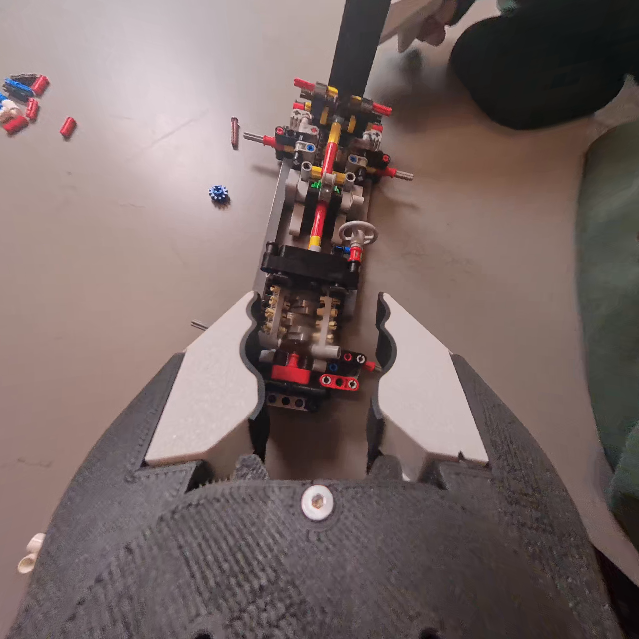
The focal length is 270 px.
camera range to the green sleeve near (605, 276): 220 millimetres
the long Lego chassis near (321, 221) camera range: 176 millimetres
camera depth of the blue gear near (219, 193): 198 millimetres
